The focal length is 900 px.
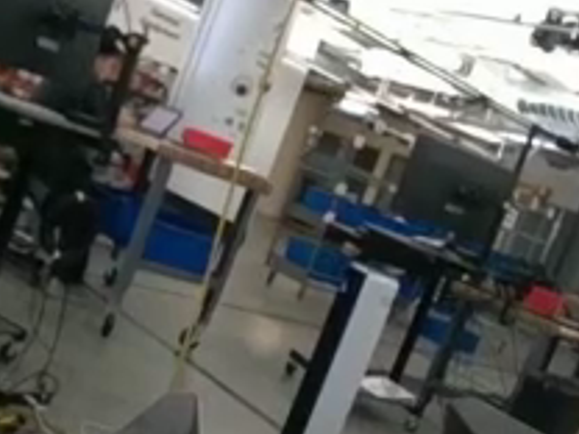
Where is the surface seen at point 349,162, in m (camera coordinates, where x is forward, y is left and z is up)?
(5.029, -0.320, 0.290)

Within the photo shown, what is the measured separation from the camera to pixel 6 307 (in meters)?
3.283

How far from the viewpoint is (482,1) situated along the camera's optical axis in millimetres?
4940

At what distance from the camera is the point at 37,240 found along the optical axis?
124.41 inches

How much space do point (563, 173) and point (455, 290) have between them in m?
1.474

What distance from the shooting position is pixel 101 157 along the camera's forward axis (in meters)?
3.138

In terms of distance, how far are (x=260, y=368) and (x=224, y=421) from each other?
856 mm

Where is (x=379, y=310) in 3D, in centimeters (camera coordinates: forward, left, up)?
(225.2, -22.1, -23.5)

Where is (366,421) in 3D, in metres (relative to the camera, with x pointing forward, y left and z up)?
(3.496, -0.294, -0.801)

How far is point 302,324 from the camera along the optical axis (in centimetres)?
493.8

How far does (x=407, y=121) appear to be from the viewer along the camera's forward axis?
4982 millimetres

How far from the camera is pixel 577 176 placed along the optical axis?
15.826 feet

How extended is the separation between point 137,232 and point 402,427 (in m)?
1.302

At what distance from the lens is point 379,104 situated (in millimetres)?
5026

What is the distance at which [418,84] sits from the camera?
16.479 feet
